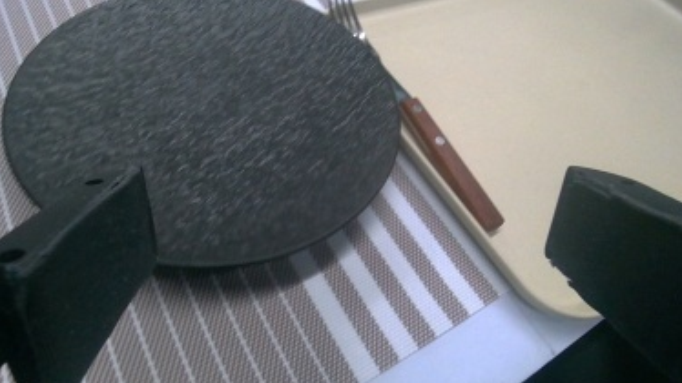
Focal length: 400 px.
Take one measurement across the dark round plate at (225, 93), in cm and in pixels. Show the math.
Actual size: about 20.2 cm
Opposite edges: (4, 132), (398, 132)
Size in pixels = 398 - 4 = 394 px
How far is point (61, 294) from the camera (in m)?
0.061
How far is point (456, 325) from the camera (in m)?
0.197
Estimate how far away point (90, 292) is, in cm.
6.7
